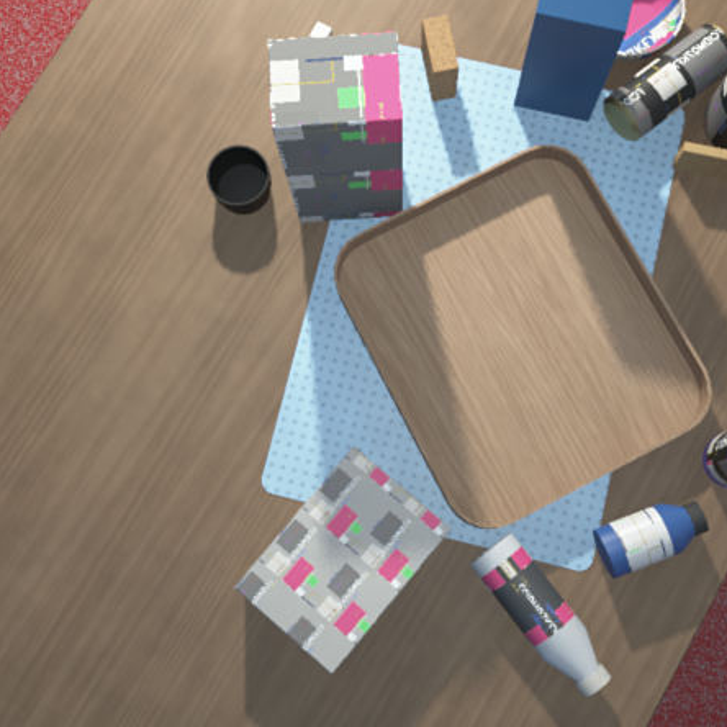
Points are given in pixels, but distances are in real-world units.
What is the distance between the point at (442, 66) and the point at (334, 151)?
Approximately 20.4 centimeters.

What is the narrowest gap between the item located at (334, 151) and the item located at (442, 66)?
Approximately 5.8 centimeters.

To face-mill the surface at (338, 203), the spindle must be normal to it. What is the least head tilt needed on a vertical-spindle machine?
Approximately 90 degrees.

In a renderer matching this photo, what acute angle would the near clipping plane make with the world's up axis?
Approximately 80 degrees.

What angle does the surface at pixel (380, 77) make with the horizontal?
Approximately 0 degrees.

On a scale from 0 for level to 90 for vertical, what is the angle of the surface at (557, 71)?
Approximately 90 degrees.

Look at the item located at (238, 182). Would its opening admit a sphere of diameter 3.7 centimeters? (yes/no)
Yes.

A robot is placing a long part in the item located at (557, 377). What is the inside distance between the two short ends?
Approximately 30.6 centimeters.

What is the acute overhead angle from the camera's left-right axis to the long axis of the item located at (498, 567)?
Approximately 53 degrees.

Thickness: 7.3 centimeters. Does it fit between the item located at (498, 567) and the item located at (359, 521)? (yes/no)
No.

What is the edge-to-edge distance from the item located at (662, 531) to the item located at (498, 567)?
Approximately 4.8 centimeters.

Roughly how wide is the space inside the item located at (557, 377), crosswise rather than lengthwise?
Approximately 26.6 centimeters.

